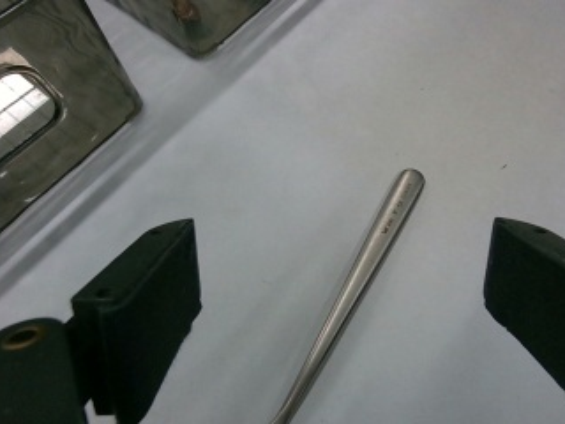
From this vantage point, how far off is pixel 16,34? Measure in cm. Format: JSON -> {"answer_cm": 13.6}
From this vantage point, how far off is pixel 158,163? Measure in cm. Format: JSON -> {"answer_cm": 19.4}
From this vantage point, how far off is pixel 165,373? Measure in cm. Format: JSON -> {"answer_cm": 8.2}
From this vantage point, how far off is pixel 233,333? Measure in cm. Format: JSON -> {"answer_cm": 16.2}
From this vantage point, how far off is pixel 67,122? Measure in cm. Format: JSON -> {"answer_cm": 17.4}
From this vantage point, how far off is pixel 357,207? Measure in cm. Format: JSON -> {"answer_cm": 18.0}
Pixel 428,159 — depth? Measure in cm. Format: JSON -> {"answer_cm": 18.7}
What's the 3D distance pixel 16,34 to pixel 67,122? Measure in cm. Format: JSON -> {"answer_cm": 4.3}
